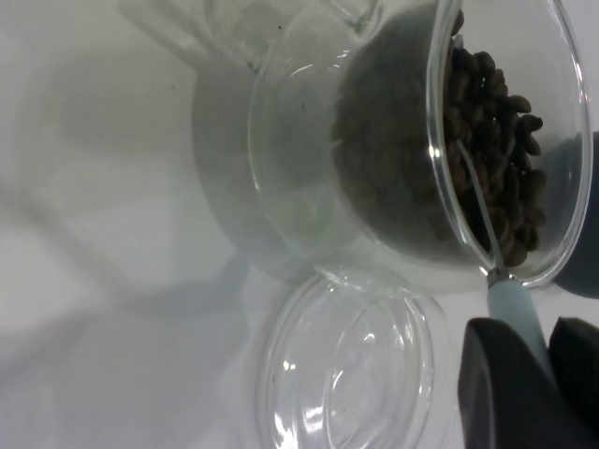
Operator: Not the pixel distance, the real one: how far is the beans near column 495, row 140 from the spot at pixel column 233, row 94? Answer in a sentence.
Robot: The spot at pixel column 233, row 94 lies at a distance from the beans near column 495, row 140 of about 8.5 cm.
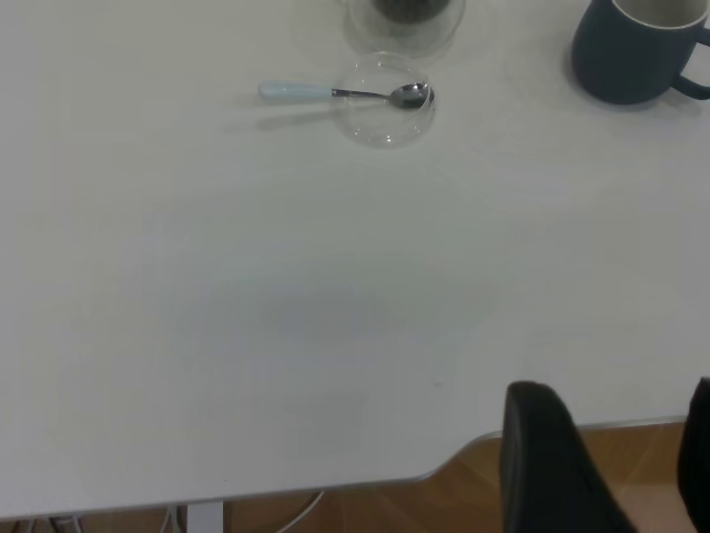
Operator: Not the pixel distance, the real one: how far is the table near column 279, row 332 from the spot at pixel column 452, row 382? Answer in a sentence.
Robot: The spot at pixel column 452, row 382 lies at a distance from the table near column 279, row 332 of about 12.9 cm.
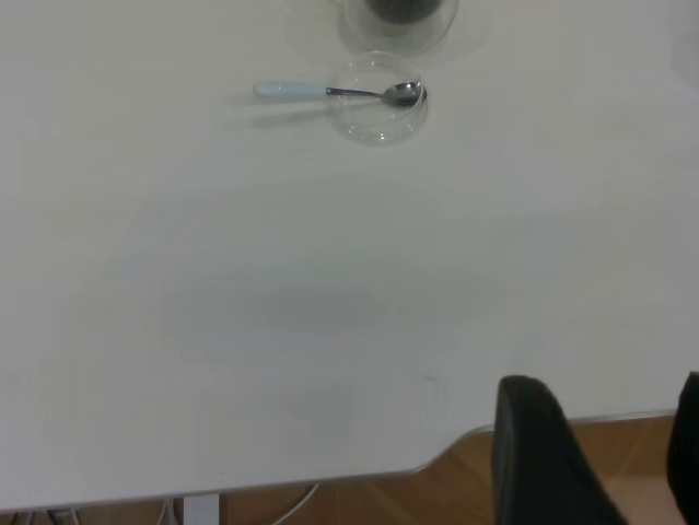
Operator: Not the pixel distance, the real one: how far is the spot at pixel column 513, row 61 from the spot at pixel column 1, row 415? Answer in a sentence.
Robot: The spot at pixel column 1, row 415 lies at a distance from the spot at pixel column 513, row 61 of about 49.7 cm.
